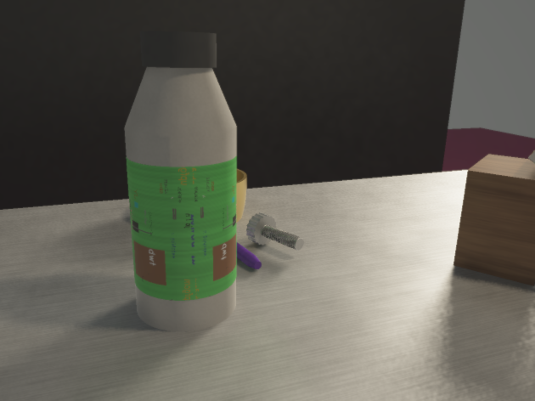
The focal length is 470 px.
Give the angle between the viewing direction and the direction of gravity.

around 72°

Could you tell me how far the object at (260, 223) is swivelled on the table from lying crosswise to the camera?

around 46°

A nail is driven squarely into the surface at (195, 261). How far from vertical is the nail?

around 90°

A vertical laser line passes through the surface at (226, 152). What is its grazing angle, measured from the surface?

around 0°

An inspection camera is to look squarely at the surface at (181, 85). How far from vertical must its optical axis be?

around 67°

